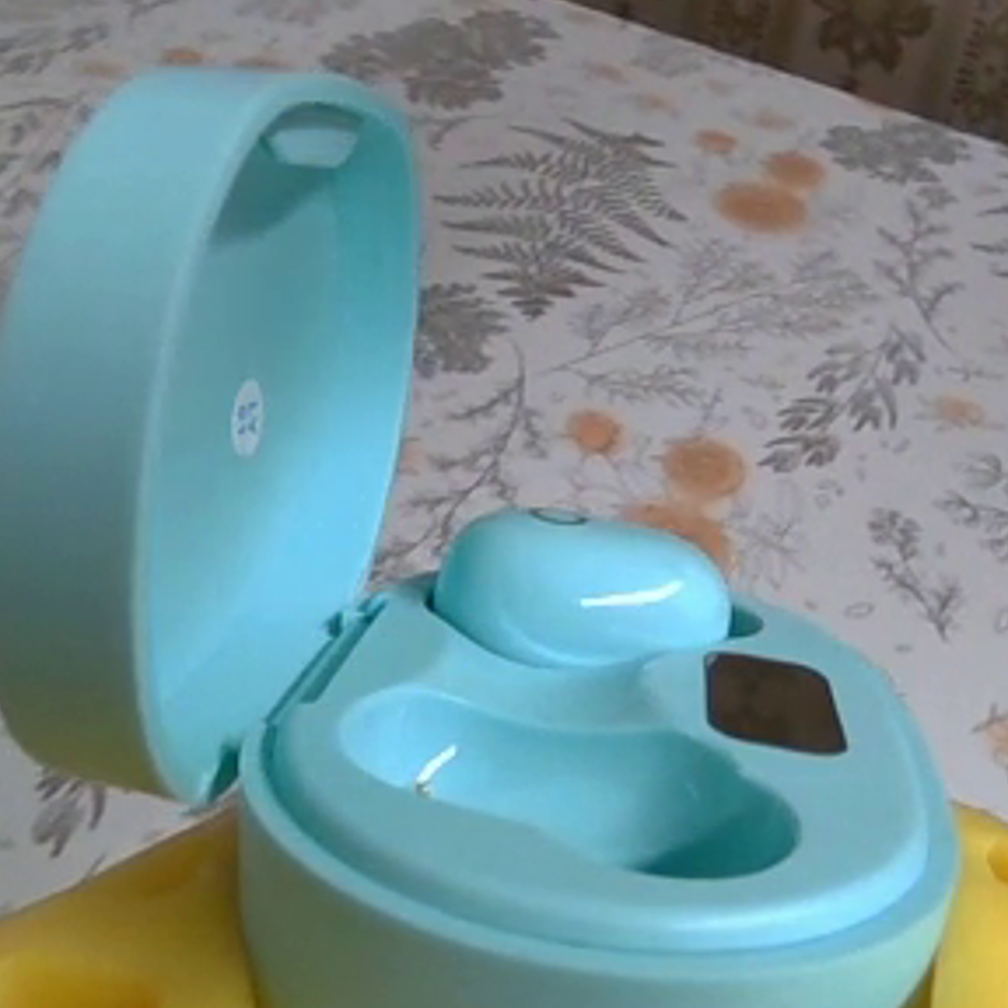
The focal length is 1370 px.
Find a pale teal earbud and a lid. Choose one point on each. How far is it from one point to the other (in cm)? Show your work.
Pale teal earbud: at (558, 589), depth ≈ 9.1 cm
Lid: at (215, 530), depth ≈ 8.7 cm
Difference across the image ≈ 2.2 cm
Depth difference = 9.1 - 8.7 = 0.4 cm
Distance = √(difference across the image² + depth difference²) = √(2.2² + 0.4²) = 2.2 cm
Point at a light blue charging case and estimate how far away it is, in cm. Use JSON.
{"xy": [596, 922], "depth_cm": 5.8}
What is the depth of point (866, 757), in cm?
7.7
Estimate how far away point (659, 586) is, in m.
0.093
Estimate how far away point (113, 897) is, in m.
0.074
